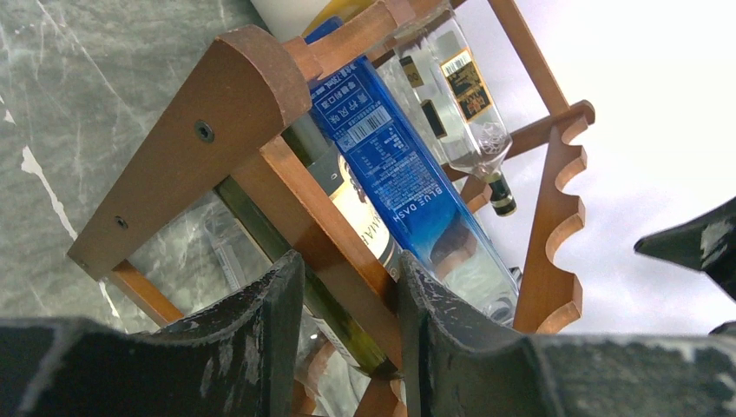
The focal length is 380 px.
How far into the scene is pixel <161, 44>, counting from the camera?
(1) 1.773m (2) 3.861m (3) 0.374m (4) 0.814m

3

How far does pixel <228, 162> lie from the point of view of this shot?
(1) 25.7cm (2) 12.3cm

2

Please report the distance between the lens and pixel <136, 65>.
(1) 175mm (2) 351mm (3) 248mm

2

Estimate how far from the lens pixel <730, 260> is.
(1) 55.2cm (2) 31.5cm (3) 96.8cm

2

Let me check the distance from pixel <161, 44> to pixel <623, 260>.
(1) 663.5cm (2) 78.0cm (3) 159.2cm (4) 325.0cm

2

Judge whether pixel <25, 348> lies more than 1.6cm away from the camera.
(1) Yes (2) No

1

